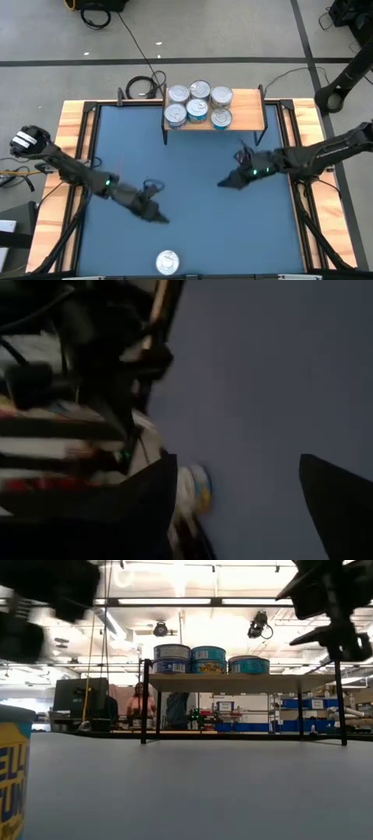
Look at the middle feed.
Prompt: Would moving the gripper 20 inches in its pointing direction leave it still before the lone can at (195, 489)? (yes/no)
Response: No.

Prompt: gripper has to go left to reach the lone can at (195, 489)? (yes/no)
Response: Yes.

